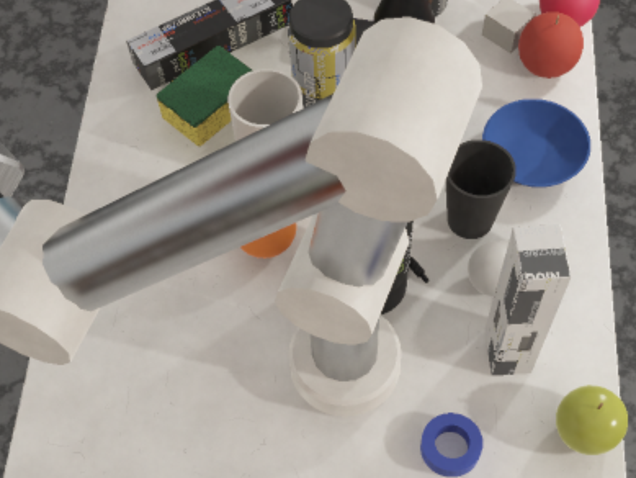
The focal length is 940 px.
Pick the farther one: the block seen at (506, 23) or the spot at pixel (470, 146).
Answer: The block seen at (506, 23)
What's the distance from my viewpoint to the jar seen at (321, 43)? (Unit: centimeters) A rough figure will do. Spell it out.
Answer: Ninety-four centimetres
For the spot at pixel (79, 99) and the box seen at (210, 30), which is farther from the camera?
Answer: The spot at pixel (79, 99)
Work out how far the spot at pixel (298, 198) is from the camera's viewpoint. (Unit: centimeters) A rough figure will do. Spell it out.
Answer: Fifty-seven centimetres
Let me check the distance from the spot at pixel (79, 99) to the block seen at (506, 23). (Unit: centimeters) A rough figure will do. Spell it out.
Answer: One hundred thirty centimetres
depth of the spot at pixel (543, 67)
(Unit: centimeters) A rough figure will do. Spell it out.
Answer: One hundred four centimetres
